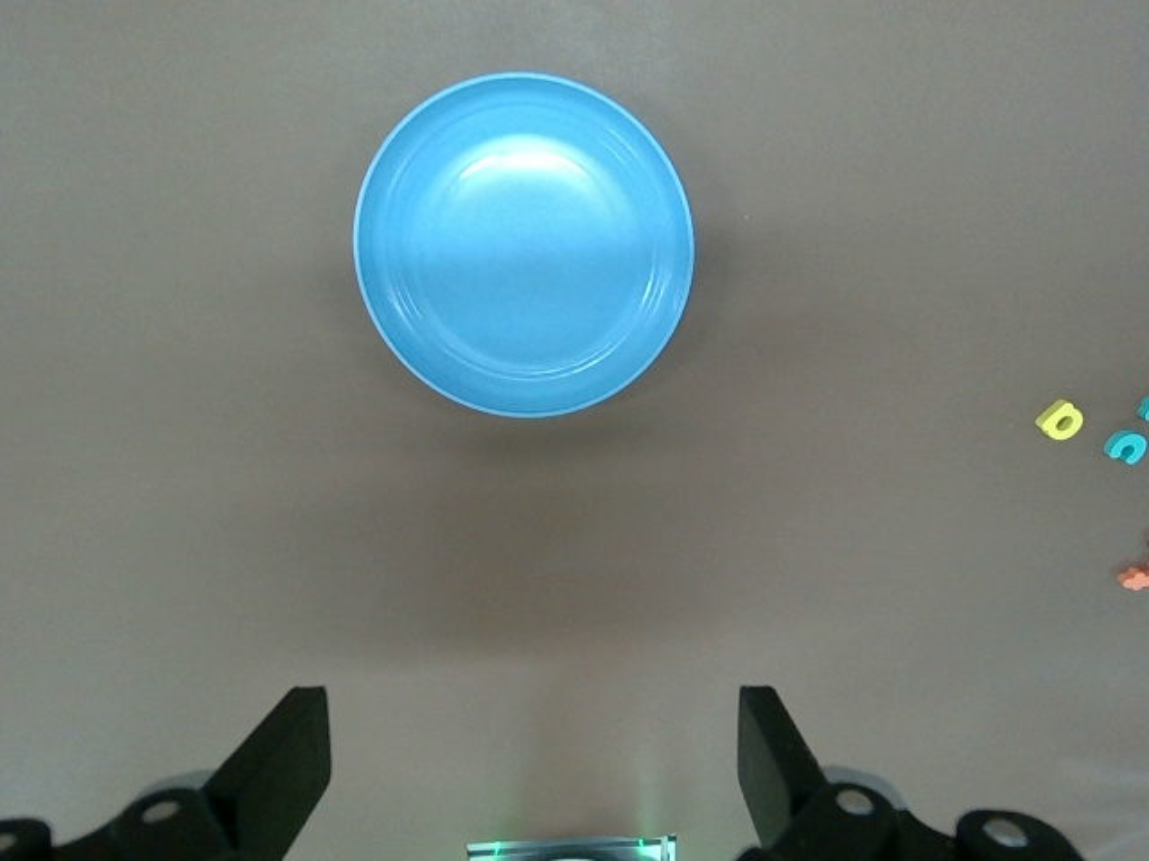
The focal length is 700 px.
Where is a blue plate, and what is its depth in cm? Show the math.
Pixel: (525, 234)
Endpoints: (401, 122), (646, 367)
Size in pixels = sqrt((646 - 401)^2 + (367 - 122)^2) = 346 px
Real size ≈ 19.6 cm
Distance from the camera = focal length * real size / size in pixels = 700 * 19.6 / 346 = 39.7 cm
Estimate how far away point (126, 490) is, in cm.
48.1
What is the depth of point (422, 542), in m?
0.50
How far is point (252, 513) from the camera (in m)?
0.49
